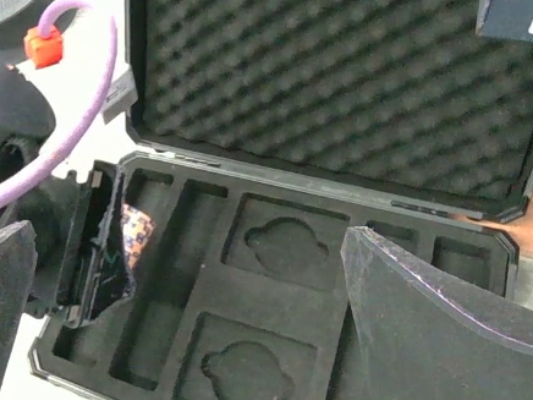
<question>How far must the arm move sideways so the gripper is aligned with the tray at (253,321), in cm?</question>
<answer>4.1 to the right</answer>
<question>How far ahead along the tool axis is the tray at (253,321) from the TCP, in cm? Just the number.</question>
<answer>8.7</answer>
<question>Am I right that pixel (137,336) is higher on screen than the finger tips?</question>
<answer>no</answer>
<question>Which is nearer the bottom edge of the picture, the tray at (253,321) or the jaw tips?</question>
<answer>the tray at (253,321)</answer>
